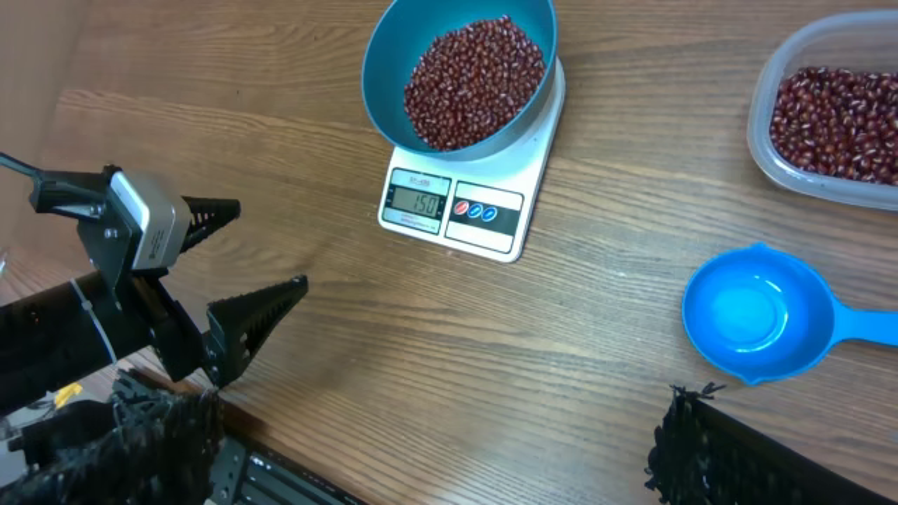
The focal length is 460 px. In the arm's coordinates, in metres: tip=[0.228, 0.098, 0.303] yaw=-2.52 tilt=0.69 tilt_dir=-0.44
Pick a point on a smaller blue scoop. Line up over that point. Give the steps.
Smaller blue scoop: pixel (768, 320)
Where the gripper would land: (586, 350)
Offset right in the image ~ 0.127 m
Offset up in the image ~ 0.025 m
Image right, in the arm's axes = (cos(yaw), sin(yaw)) = (cos(-2.52), sin(-2.52)) = (-0.813, -0.582)
Image up, in the arm's axes = (-sin(yaw), cos(yaw)) = (0.582, -0.813)
Move = offset right * image right + offset up * image up = 0.127 * (-0.813, -0.582) + 0.025 * (0.582, -0.813) = (-0.089, -0.094) m
Goal = tip + move = (0.228, 0.098) + (-0.089, -0.094) = (0.139, 0.004) m
Distance to move = sqrt((-0.089)**2 + (-0.094)**2) = 0.129 m
Lined up already (within 0.02 m)? 0.129 >= 0.02, so no
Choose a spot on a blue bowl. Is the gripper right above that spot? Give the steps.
Blue bowl: pixel (397, 46)
Where the gripper would land: (586, 350)
Offset right in the image ~ -0.147 m
Offset up in the image ~ 0.267 m
Image right, in the arm's axes = (cos(yaw), sin(yaw)) = (cos(-2.52), sin(-2.52)) = (-0.813, -0.582)
Image up, in the arm's axes = (-sin(yaw), cos(yaw)) = (0.582, -0.813)
Move = offset right * image right + offset up * image up = -0.147 * (-0.813, -0.582) + 0.267 * (0.582, -0.813) = (0.275, -0.132) m
Goal = tip + move = (0.228, 0.098) + (0.275, -0.132) = (0.503, -0.034) m
Distance to move = sqrt(0.275**2 + (-0.132)**2) = 0.305 m
Lined up (within 0.02 m)? 0.305 >= 0.02, so no
